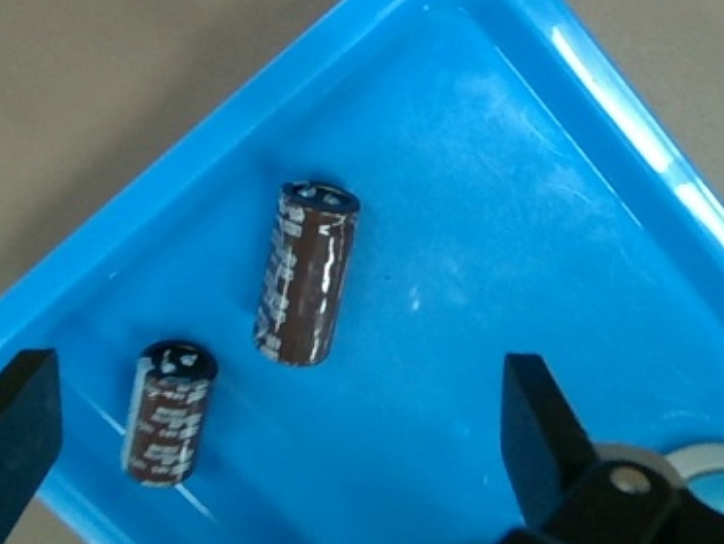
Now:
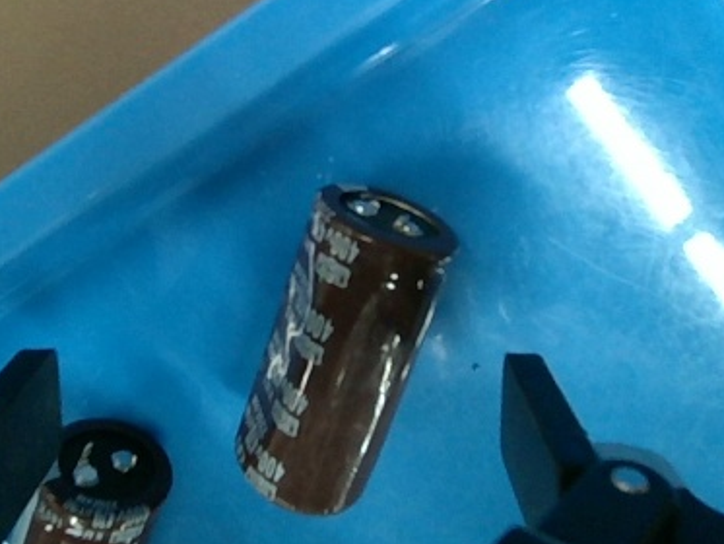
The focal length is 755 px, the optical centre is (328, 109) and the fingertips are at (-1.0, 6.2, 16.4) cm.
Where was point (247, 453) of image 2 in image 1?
[259, 338]
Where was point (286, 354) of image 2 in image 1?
[274, 279]
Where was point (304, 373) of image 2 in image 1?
[284, 286]
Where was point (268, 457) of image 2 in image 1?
[271, 337]
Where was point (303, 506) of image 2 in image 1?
[296, 361]
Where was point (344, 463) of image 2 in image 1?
[315, 334]
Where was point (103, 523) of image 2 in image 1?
[184, 389]
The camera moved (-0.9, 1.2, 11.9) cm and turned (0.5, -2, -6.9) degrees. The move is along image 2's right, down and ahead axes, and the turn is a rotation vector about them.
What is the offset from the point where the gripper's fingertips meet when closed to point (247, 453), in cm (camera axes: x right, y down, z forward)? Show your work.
In image 1: (259, 338)
Lens distortion: small
Corrected for the turn = (259, 338) rotated by (-0.5, 2, 6.9) degrees = (258, 336)
Disparity in y = 336 - 453 = -117 px
Pixels from centre = 336 - 109 = 227 px
Depth = (focal length × move down - pixels from centre × move ahead) / disparity = (755 × 1.2 - 227 × 11.9) / (-117) = (906 - 2701.3) / (-117) = -1795.3 / (-117) = 15.3 cm
Right of the camera = (x - centre x) × depth / focal length = (247 - 328) × 15.3 / 755 = -1.6 cm
Down from the camera = (y - centre y) × depth / focal length = (453 - 109) × 15.3 / 755 = 7.0 cm
From the fingertips = (right, down, depth) - fingertips = (-1.6, 7.0, 15.3) - (-1.0, 6.2, 16.4) = (-0.6, 0.8, -1.1) cm
Would the fingertips close on that exact spot? yes
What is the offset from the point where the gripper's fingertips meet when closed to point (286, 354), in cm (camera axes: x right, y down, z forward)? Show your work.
In image 1: (274, 279)
Lens distortion: small
Corrected for the turn = (274, 279) rotated by (-0.5, 2, 6.9) degrees = (280, 279)
Disparity in y = 279 - 354 = -75 px
Pixels from centre = 279 - 109 = 170 px
Depth = (focal length × move down - pixels from centre × move ahead) / disparity = (755 × 1.2 - 170 × 11.9) / (-75) = (906 - 2023) / (-75) = -1117 / (-75) = 14.9 cm
Right of the camera = (x - centre x) × depth / focal length = (286 - 328) × 14.9 / 755 = -0.8 cm
Down from the camera = (y - centre y) × depth / focal length = (354 - 109) × 14.9 / 755 = 4.8 cm
From the fingertips = (right, down, depth) - fingertips = (-0.8, 4.8, 14.9) - (-1.0, 6.2, 16.4) = (0.2, -1.4, -1.5) cm
Would the fingertips close on that exact spot? maybe
